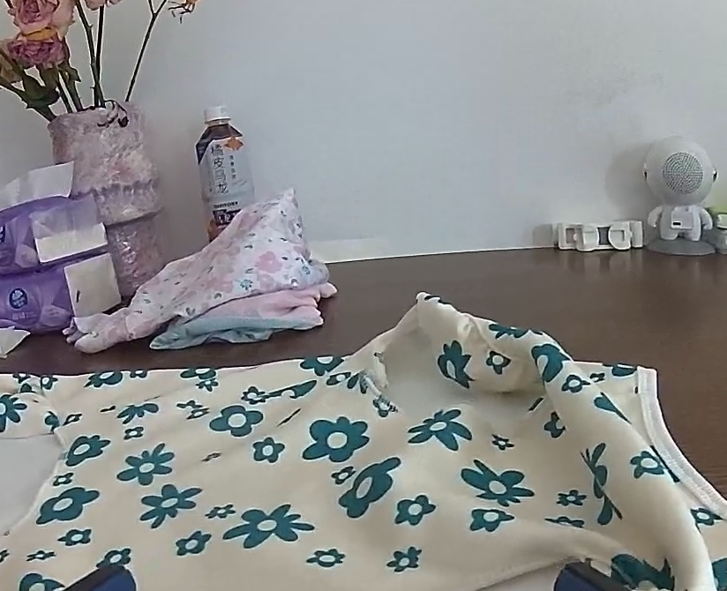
I need to know if the point at (709,204) is closer than 0.3 m to the camera. Write 1 for yes and 0 for no. 0
Out of the point at (121,328) and the point at (476,427), which one is the farther away? The point at (121,328).
For this image, determine the depth of the point at (43,285). 0.631 m.
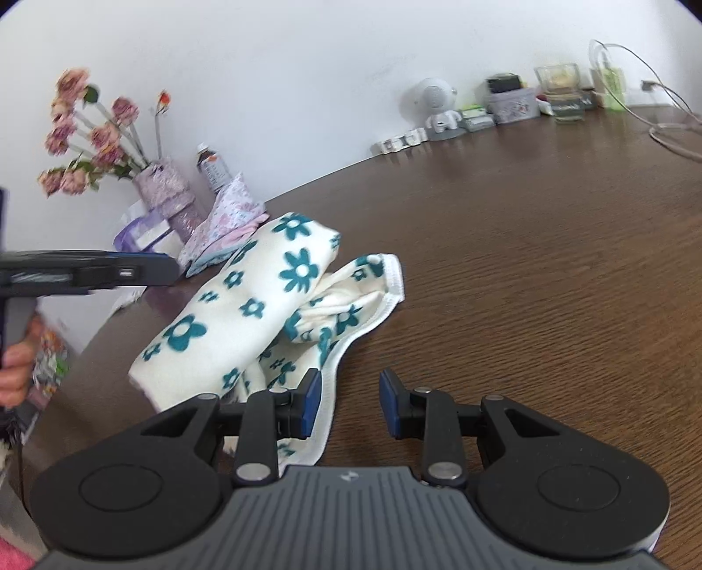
I need to know if the point at (103,118) is closer than 0.42 m to the camera. Write 1 for yes and 0 for no. 0
Out of the point at (598,303) and the point at (181,201), which one is the farther away? The point at (181,201).
For this image, determine the depth of the point at (82,341). 1.346 m.
